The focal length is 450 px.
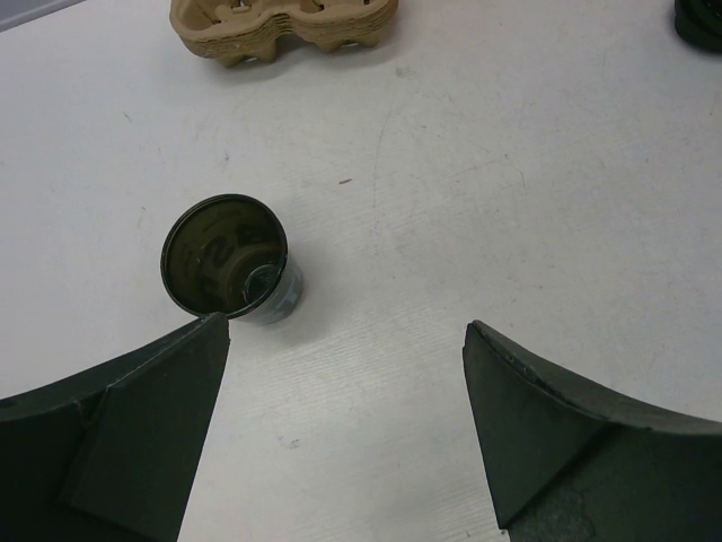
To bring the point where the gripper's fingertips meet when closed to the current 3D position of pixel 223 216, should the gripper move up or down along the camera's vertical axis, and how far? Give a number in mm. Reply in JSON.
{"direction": "up", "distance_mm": 62}

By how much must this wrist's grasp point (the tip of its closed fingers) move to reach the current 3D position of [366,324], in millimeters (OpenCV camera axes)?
(11, 23, 219)

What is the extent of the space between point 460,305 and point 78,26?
548 millimetres

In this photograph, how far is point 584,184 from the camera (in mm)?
376

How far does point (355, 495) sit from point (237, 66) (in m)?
0.429

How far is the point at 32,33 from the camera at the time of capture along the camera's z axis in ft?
1.734

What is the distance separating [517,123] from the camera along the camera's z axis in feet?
1.315

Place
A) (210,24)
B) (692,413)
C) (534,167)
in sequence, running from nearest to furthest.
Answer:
(692,413) → (534,167) → (210,24)

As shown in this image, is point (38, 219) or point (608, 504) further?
point (38, 219)

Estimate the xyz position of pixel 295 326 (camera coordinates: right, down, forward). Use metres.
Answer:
(-0.054, 0.043, 0.377)

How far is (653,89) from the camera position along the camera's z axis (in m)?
0.391

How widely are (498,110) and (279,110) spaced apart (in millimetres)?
212

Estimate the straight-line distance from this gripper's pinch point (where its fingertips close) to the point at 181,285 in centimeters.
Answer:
20.3

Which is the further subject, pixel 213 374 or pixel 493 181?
pixel 493 181

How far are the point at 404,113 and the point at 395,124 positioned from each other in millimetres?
15

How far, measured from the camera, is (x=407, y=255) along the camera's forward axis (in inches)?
14.98

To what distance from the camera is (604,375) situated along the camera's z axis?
0.331 m

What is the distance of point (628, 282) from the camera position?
0.347 m

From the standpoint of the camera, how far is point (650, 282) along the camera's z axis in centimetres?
34.5

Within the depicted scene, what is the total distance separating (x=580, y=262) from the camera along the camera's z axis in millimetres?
357

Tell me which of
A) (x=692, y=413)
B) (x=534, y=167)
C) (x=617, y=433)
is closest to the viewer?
(x=617, y=433)

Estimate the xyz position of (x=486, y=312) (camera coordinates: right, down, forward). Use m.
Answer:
(0.103, 0.029, 0.357)

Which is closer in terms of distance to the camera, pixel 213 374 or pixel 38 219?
pixel 213 374

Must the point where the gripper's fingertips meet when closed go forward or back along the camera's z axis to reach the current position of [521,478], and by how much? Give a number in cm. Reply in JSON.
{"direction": "back", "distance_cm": 5.5}

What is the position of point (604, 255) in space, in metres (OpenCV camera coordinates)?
(0.199, -0.017, 0.356)

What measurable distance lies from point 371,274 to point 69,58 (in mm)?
447

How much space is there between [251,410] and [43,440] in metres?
0.313
